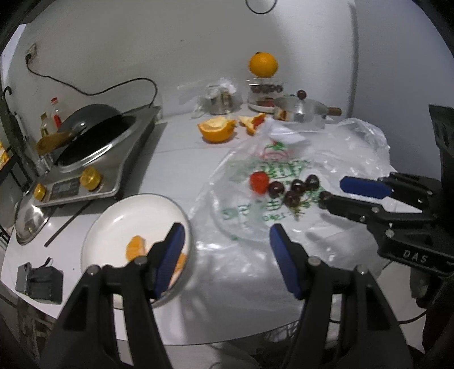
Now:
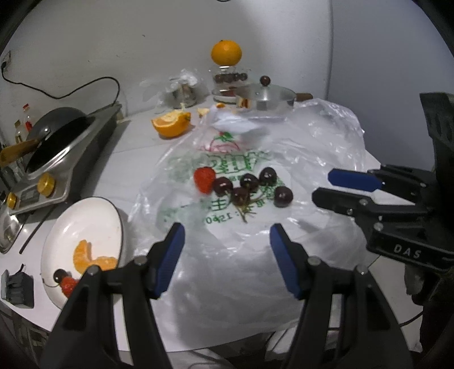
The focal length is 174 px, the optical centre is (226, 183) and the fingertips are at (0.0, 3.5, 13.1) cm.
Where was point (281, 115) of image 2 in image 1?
[321, 129]
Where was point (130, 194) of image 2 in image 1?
[182, 193]
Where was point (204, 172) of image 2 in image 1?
[261, 176]
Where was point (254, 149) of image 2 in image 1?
[297, 158]
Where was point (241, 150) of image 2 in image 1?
[288, 159]
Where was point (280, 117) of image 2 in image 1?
[321, 132]
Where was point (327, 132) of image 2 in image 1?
[360, 146]
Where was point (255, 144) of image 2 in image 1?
[299, 154]
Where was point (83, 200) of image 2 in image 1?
[135, 196]
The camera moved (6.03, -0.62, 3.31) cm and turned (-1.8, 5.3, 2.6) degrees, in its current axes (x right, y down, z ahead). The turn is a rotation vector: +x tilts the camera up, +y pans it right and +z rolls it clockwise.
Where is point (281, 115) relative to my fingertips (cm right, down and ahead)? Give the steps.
In image 1: (321, 129)
Lens distortion: too large to triangulate
Depth ≈ 23.4 cm
Right of the camera ≈ 8.2 cm
Down from the camera ≈ -10.0 cm
Offset = (right, down, depth) - fingertips = (8.2, -10.0, 23.4) - (0.0, 3.5, 13.1) = (8.2, -13.5, 10.3) cm
If I closed now, would that point be between the fingertips? no
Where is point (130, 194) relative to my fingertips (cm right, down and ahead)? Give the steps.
In image 1: (182, 193)
Lens distortion: too large to triangulate
Depth ≈ 26.7 cm
Right of the camera ≈ -16.5 cm
Down from the camera ≈ 2.0 cm
Offset = (right, down, depth) - fingertips = (-16.5, 2.0, 26.7) - (0.0, 3.5, 13.1) = (-16.5, -1.5, 13.6) cm
If I closed now, would that point be between the fingertips? no
